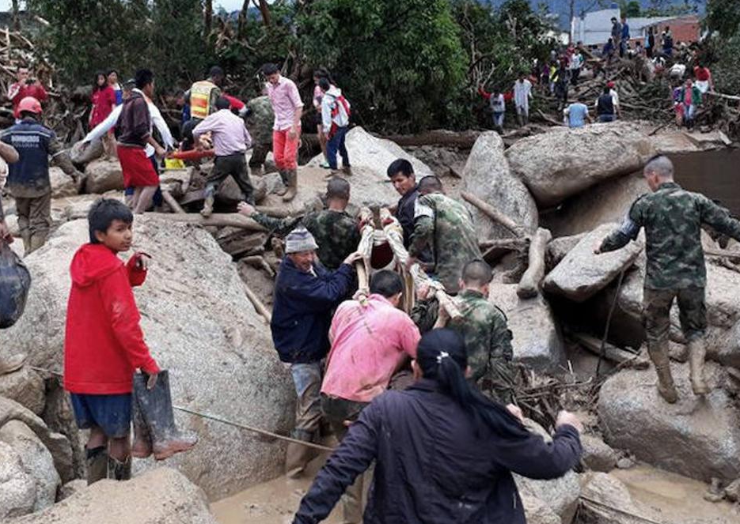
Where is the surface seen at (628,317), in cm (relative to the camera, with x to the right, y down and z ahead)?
(238, 51, 882)

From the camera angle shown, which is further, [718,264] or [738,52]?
[738,52]

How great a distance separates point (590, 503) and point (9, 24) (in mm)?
23325

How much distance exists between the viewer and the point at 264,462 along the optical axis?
6.39 meters

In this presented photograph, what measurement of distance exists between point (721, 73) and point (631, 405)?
16528mm

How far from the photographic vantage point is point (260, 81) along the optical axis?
17.5m

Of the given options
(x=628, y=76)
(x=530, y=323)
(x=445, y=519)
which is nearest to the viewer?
(x=445, y=519)

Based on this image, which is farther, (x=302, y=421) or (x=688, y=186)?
(x=688, y=186)

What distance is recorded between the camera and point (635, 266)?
873 cm

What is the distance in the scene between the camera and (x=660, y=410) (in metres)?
7.50

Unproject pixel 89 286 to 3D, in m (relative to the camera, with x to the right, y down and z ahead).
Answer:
(-1.35, 0.12, 4.51)

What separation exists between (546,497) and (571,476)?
12.8 inches

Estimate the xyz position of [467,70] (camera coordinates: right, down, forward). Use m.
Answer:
(2.02, -3.98, 19.59)

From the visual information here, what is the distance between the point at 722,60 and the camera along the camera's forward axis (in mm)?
22769

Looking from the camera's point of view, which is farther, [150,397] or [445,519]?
[150,397]

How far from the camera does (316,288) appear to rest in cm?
603

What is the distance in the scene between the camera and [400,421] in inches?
129

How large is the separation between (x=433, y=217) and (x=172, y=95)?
11062mm

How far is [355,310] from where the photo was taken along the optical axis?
550 cm

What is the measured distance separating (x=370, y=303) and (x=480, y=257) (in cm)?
175

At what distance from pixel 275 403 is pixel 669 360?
3.15m

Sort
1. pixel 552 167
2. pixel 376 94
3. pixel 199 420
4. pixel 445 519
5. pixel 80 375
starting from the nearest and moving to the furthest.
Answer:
pixel 445 519
pixel 80 375
pixel 199 420
pixel 552 167
pixel 376 94

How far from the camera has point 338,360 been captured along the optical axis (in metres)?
5.52
